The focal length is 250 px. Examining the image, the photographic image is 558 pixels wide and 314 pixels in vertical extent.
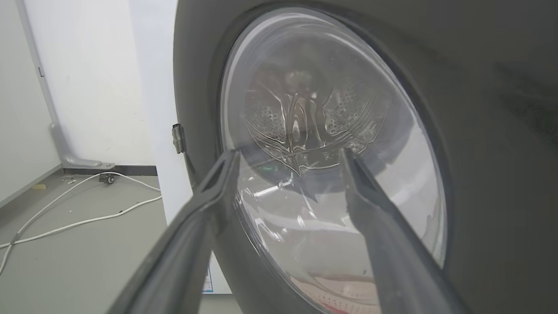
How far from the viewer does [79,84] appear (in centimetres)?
101.5

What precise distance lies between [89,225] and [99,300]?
1.125ft

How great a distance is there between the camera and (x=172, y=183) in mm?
494

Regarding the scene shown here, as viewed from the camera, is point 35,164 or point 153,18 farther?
point 35,164

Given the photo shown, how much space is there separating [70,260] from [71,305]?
0.558 ft

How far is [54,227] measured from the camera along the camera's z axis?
90.3 centimetres

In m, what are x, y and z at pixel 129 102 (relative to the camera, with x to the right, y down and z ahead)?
(-0.610, -0.222, 1.049)

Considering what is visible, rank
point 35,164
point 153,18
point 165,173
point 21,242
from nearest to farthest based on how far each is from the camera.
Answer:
point 153,18
point 165,173
point 21,242
point 35,164

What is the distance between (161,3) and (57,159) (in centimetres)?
112.2

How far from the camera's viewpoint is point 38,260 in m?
0.782

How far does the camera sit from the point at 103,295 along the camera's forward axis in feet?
2.246

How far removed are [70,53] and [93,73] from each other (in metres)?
0.104

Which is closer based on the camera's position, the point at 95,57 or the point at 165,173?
the point at 165,173

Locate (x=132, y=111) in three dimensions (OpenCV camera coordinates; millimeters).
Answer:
(-604, -187, 1067)

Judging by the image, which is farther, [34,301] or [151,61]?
[34,301]

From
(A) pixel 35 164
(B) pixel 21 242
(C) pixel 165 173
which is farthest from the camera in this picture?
(A) pixel 35 164

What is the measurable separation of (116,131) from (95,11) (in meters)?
0.468

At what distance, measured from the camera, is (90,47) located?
947mm

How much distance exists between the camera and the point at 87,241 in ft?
2.793

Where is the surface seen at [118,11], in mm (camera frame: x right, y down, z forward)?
(-569, -515, 883)

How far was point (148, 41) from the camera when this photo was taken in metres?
0.376

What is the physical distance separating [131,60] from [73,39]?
22.7 cm

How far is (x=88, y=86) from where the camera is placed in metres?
1.020
